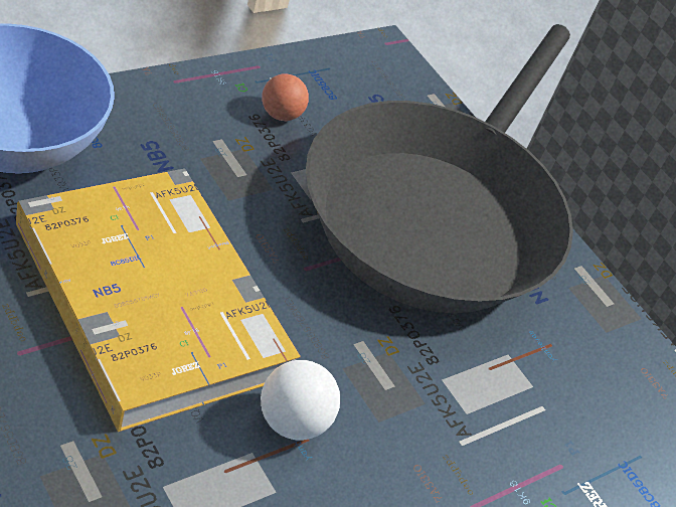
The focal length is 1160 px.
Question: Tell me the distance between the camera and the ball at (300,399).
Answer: Approx. 0.802 m

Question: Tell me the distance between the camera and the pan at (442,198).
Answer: Approx. 1.052 m

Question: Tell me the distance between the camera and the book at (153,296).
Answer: Approx. 0.865 m

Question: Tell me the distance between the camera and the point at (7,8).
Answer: Approx. 2.432 m

